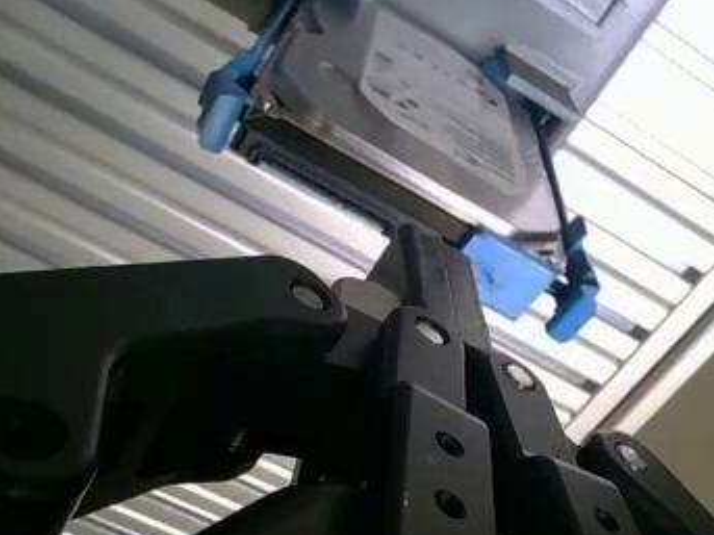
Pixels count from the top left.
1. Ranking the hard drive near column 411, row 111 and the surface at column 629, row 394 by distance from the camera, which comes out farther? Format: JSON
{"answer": "surface at column 629, row 394"}
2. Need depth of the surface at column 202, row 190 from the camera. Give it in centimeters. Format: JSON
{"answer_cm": 38.8}
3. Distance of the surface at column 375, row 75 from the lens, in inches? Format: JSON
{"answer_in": 10.1}
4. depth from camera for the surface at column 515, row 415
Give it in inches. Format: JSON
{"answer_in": 4.4}
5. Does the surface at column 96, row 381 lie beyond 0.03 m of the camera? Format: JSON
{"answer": true}
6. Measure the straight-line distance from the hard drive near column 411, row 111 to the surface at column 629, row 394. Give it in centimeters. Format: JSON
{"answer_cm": 25.6}
